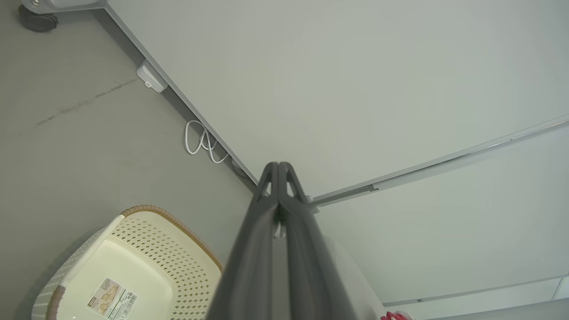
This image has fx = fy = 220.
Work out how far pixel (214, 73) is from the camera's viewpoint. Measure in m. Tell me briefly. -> Seen from the camera, pixel (214, 73) lies at a depth of 0.654 m.
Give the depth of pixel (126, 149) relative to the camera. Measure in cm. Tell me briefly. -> Along the camera's viewing axis, pixel (126, 149) is 54.8 cm out.
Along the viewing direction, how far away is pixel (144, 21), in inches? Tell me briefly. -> Pixel (144, 21) sits 22.9 in from the camera.
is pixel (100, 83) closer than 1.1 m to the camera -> yep
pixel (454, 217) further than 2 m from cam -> nope
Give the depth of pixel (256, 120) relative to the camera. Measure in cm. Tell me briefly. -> The range from the camera to pixel (256, 120) is 74.1 cm.
